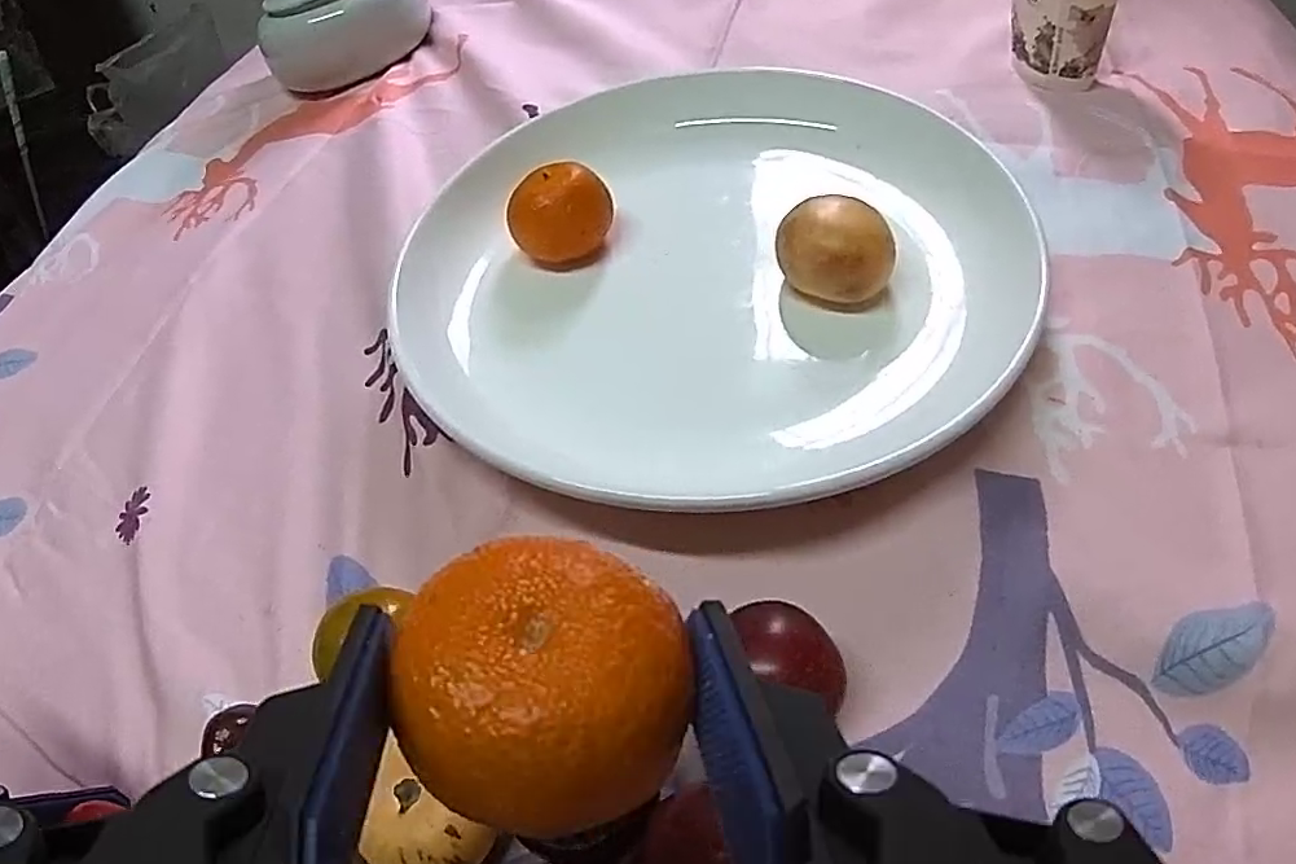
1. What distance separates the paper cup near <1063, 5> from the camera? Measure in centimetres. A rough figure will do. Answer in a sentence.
The camera sees the paper cup near <1063, 5> at a depth of 30 centimetres.
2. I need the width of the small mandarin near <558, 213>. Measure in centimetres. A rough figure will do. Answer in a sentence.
To fit around the small mandarin near <558, 213>, the fingers should spread 5 centimetres.
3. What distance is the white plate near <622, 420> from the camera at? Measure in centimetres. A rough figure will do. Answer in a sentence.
From where the picture was taken, the white plate near <622, 420> is about 28 centimetres away.
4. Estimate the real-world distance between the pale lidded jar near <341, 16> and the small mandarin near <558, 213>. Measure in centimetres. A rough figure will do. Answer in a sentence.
Going straight from the pale lidded jar near <341, 16> to the small mandarin near <558, 213> covers 33 centimetres.
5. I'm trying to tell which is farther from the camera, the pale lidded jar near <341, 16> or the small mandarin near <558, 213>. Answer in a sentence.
Between the pale lidded jar near <341, 16> and the small mandarin near <558, 213>, the one lying at greater depth is the pale lidded jar.
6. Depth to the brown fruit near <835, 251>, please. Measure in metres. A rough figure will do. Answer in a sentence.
From where the picture was taken, the brown fruit near <835, 251> is about 0.27 metres away.
